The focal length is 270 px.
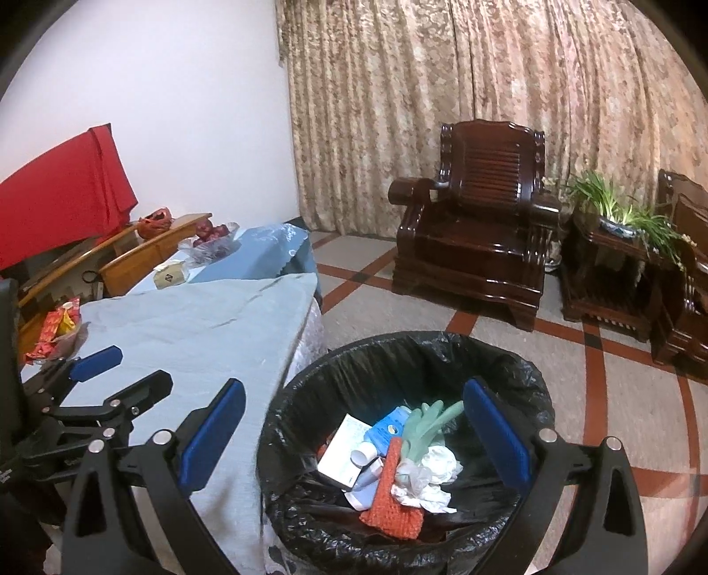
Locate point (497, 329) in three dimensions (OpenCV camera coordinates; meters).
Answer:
(0.678, 0.133, 1.160)

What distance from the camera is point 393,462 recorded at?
302 millimetres

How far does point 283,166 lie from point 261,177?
0.999ft

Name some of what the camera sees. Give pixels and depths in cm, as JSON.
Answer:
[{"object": "black liner", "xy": [310, 381], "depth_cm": 36.2}, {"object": "white box", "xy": [343, 449], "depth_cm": 33.3}, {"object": "blue packet", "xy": [390, 427], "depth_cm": 37.7}, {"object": "green glove", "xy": [427, 425], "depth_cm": 34.4}]

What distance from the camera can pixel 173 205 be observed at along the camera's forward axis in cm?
160.6

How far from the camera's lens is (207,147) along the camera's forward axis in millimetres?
1676

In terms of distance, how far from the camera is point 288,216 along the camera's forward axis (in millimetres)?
2623

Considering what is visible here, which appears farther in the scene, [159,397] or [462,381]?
[462,381]

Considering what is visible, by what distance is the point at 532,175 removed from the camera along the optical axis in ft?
4.080

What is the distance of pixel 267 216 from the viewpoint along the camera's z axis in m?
2.409

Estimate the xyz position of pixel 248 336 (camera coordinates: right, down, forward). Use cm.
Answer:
(-20.3, 6.7, 49.2)

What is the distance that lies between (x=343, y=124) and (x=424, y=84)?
0.814m

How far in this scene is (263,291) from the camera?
63.0 centimetres

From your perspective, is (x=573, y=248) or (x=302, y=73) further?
(x=302, y=73)

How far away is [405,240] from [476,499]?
1.237m

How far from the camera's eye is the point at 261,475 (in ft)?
0.727

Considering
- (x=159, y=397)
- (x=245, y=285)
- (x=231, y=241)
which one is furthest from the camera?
(x=231, y=241)

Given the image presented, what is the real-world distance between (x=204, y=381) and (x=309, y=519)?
31.0cm
